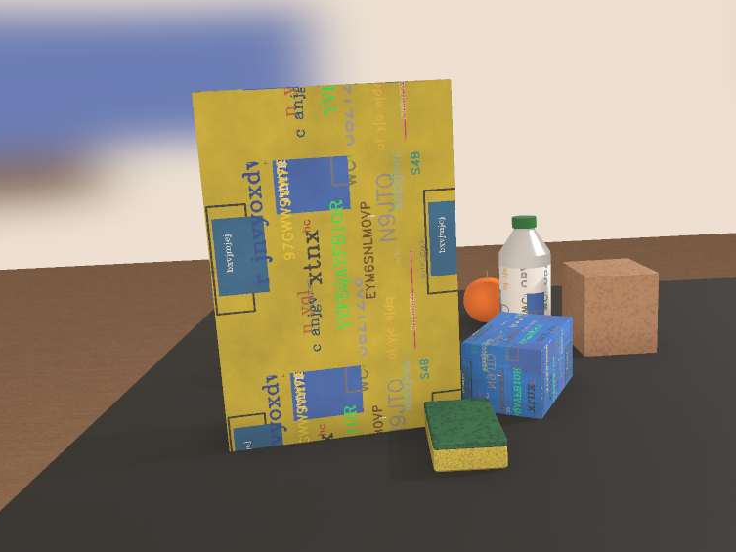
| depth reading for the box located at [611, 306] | 79 cm |
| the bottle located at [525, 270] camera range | 87 cm |
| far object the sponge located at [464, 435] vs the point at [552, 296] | the point at [552, 296] |
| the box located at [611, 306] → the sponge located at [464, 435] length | 32 cm |
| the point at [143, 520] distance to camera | 50 cm |
